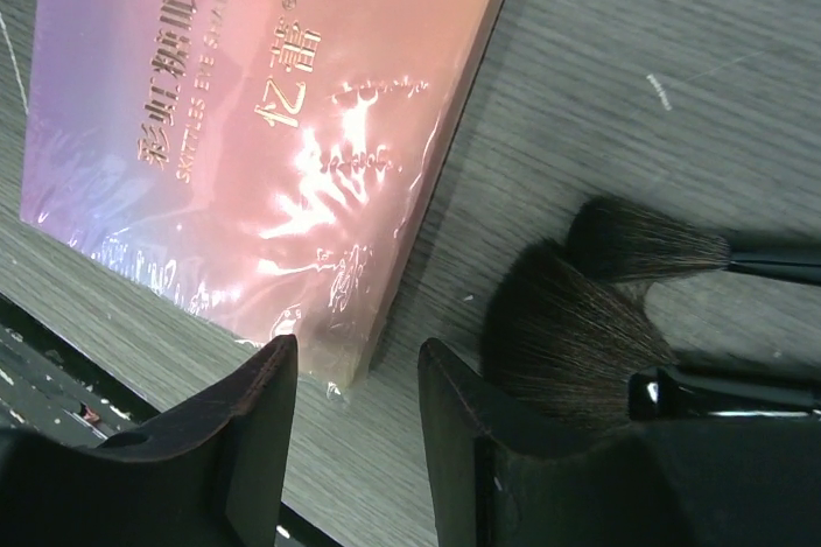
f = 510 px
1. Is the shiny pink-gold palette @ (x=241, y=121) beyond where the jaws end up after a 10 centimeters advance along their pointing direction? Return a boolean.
False
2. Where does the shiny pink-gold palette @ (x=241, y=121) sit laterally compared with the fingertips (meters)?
Looks like 0.033 meters left.
